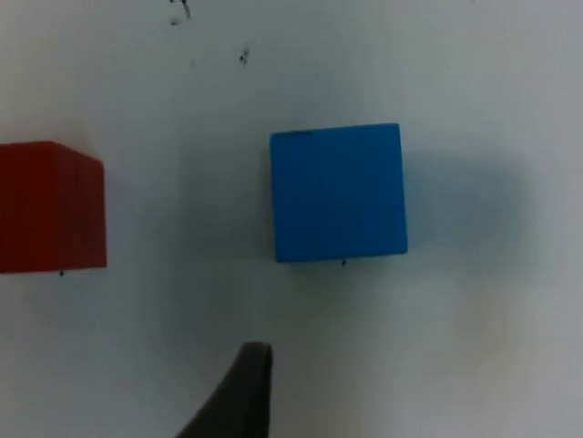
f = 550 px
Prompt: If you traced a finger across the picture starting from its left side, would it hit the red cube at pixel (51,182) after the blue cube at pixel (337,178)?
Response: no

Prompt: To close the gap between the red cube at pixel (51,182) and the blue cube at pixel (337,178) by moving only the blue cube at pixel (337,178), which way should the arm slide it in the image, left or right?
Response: left

